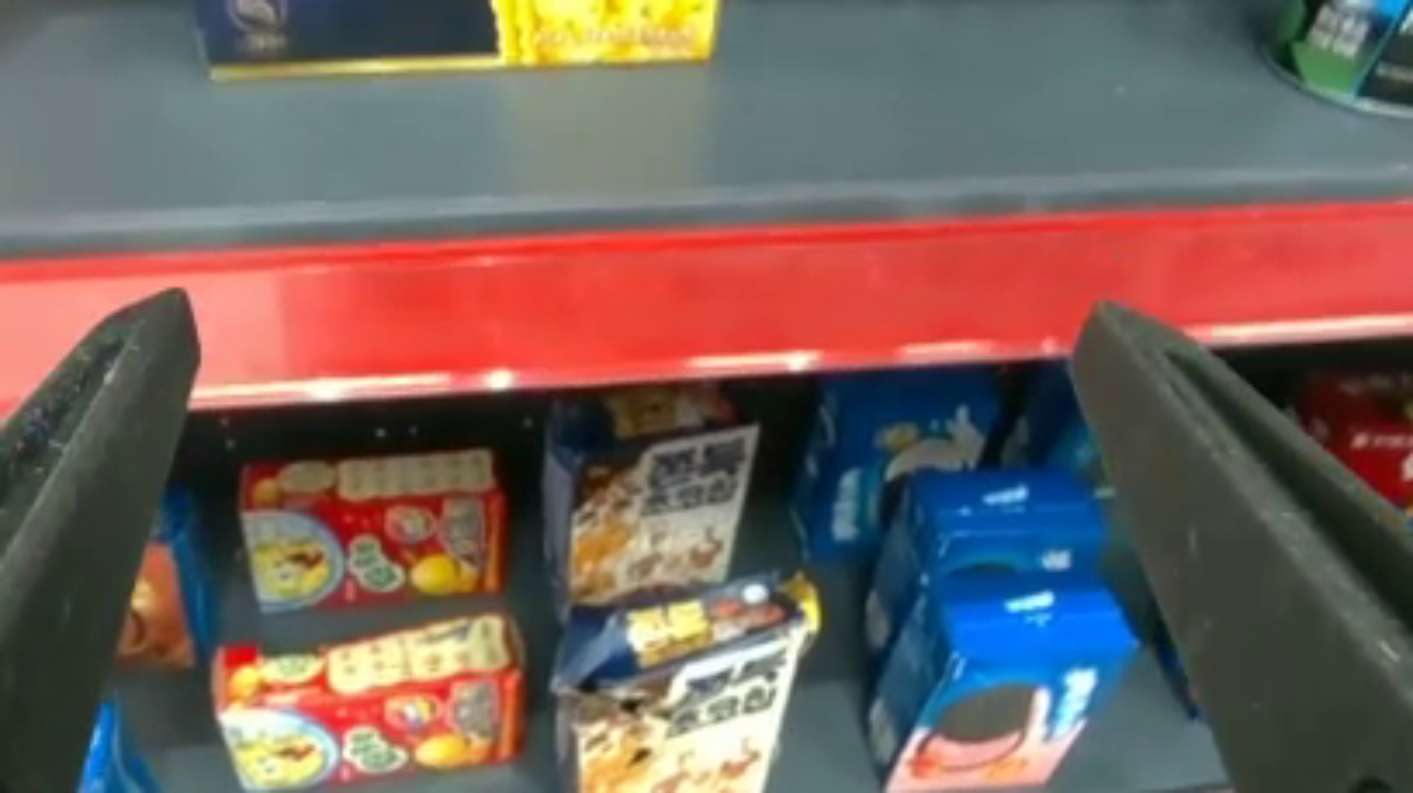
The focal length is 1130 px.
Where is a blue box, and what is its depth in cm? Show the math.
Position in the image: (905, 420)
Edges: (801, 465), (974, 465)
Size in pixels = 974 - 801 = 173 px
Real size ≈ 10.4 cm
Distance from the camera = focal length · real size / size in pixels = 1130 · 10.4 / 173 = 67.9 cm
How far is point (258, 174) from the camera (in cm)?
29.9
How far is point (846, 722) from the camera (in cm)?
64.3
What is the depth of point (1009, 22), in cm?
38.9
